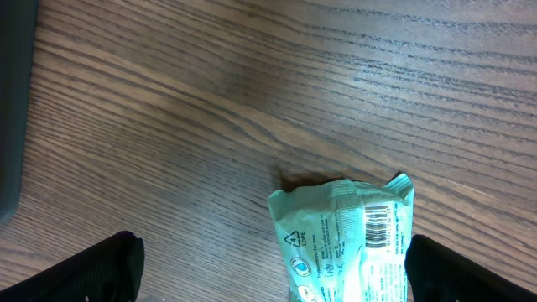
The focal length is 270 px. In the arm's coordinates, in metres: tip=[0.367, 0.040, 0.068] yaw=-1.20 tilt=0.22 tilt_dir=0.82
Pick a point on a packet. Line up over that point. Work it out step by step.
Packet: pixel (341, 219)
Spot straight below the gripper: (280, 174)
Offset right in the picture ≈ 0.036 m
Offset up in the picture ≈ -0.018 m
Picture right, in the arm's axes = (cos(yaw), sin(yaw)) = (cos(-1.20), sin(-1.20)) = (0.362, -0.932)
Picture up, in the arm's axes = (-sin(yaw), cos(yaw)) = (0.932, 0.362)
Move = offset right × picture right + offset up × picture up = 0.036 × (0.362, -0.932) + (-0.018) × (0.932, 0.362) = (-0.004, -0.040) m
Goal = tip + move = (0.367, 0.040) + (-0.004, -0.040) = (0.363, 0.000) m
Distance to move = √((-0.004)² + (-0.040)²) = 0.040 m
Already lined up (within 0.02 m)? 0.040 ≥ 0.02, so no
